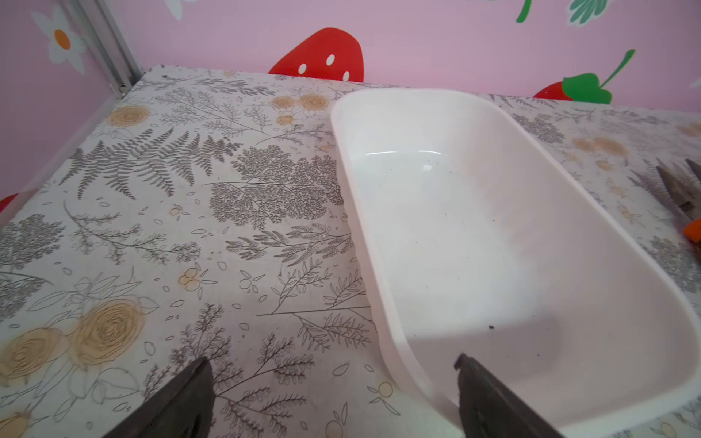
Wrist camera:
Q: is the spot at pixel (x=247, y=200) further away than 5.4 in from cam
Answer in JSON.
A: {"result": true}
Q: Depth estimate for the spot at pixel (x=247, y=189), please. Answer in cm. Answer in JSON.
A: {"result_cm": 22.9}
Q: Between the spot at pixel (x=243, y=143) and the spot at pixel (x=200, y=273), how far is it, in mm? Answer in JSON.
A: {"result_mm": 146}
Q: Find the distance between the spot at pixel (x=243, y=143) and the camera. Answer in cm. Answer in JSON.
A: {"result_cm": 26.8}
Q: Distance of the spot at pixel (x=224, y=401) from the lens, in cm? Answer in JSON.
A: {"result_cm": 13.9}
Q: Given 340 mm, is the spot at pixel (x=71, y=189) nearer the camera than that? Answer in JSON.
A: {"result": true}
